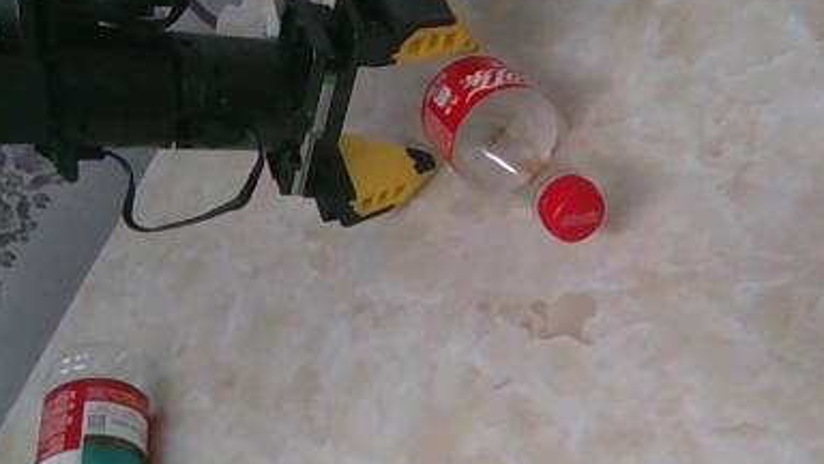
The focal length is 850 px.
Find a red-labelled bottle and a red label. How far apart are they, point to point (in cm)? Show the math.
Red-labelled bottle: at (486, 119), depth ≈ 43.5 cm
Red label: at (471, 80), depth ≈ 44.3 cm
Difference across the image ≈ 2.4 cm
Depth difference = 44.3 - 43.5 = 0.8 cm
Total distance = √(difference across the image² + depth difference²) = √(2.4² + 0.8²) = 2.5 cm
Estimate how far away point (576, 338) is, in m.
0.407
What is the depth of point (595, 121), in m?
0.469
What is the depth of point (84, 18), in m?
0.355
